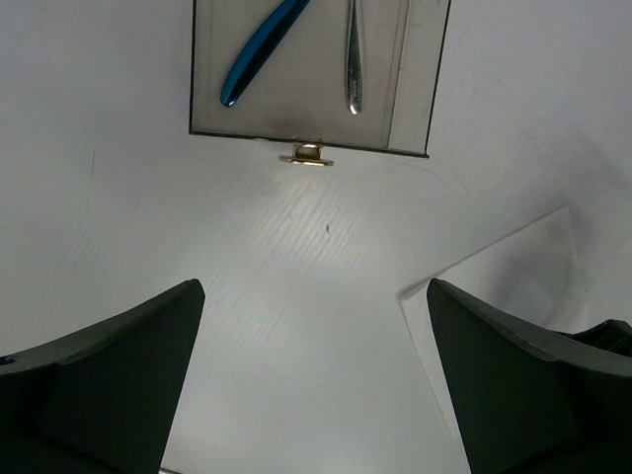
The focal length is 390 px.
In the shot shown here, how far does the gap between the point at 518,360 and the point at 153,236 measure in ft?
0.903

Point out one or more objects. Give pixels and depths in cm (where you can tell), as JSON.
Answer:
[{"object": "slim silver utensil", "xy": [354, 60], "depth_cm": 29.8}, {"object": "blue-handled utensil", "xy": [260, 54], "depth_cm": 27.7}, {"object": "clear plastic box", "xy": [416, 80]}, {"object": "small gold knob", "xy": [305, 155], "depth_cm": 26.9}]

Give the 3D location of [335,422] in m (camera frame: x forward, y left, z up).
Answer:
(0.392, -0.018, -0.182)

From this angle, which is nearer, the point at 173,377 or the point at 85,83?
the point at 173,377

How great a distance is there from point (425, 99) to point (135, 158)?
23.3 centimetres

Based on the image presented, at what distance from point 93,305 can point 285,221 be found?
16.4cm

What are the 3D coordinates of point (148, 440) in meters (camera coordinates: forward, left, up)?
(0.104, 0.046, -0.053)

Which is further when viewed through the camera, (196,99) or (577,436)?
(196,99)

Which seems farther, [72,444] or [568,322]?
[568,322]

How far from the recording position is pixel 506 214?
1.227 ft

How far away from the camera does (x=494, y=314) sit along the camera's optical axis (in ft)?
0.345

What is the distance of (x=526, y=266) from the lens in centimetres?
39.8

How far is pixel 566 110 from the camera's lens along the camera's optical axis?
35.9 centimetres

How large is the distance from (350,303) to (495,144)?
19.6 cm

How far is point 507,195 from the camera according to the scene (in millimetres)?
368

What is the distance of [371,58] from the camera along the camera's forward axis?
11.85 inches

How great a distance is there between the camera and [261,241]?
1.049 ft

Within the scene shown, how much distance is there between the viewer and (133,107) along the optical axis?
269mm
